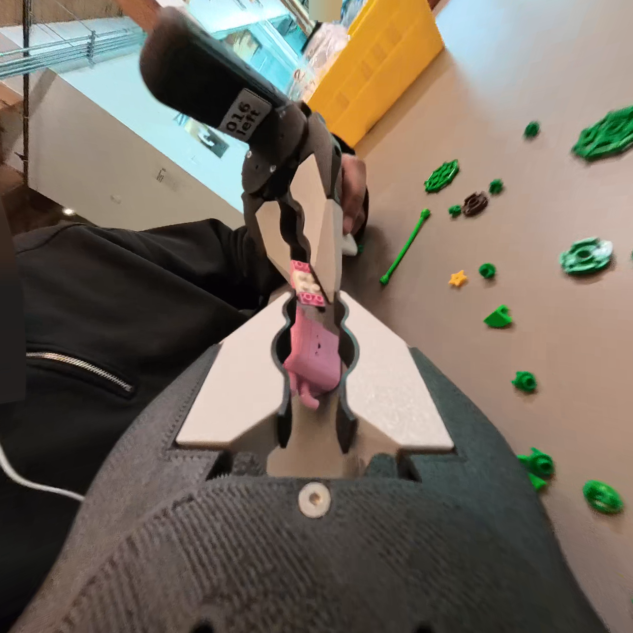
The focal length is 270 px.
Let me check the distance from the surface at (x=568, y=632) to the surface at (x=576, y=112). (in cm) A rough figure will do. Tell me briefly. Straight-line distance, the surface at (x=568, y=632) to the surface at (x=576, y=112): 23 cm.
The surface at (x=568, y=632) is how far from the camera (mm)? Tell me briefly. The surface at (x=568, y=632) lies at roughly 37 mm from the camera.
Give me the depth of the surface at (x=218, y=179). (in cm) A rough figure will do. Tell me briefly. Seen from the camera, the surface at (x=218, y=179) lies at a depth of 404 cm.
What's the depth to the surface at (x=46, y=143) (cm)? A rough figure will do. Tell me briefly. The surface at (x=46, y=143) has a depth from the camera of 338 cm.
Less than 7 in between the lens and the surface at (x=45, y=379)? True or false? false
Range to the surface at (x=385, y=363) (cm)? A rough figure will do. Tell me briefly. The estimated depth of the surface at (x=385, y=363) from the camera is 9 cm.
